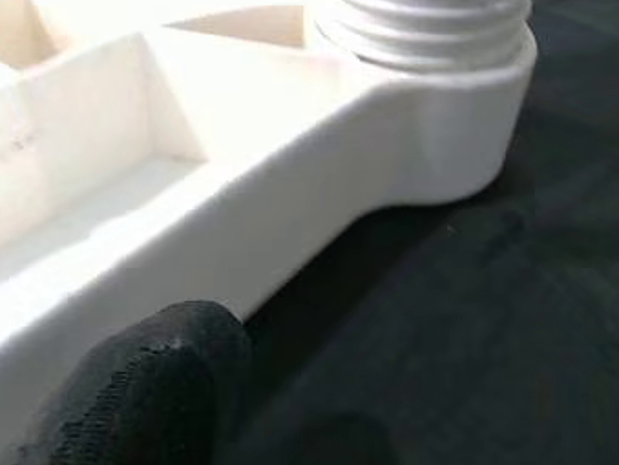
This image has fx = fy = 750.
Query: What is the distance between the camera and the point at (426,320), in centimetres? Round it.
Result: 16cm.
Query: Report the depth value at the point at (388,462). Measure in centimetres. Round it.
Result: 13cm.
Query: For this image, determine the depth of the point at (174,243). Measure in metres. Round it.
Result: 0.12m.
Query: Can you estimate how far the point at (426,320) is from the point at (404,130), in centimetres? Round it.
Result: 4cm.
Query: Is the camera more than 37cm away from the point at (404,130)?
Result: No.
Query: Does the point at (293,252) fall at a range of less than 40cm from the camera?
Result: Yes.
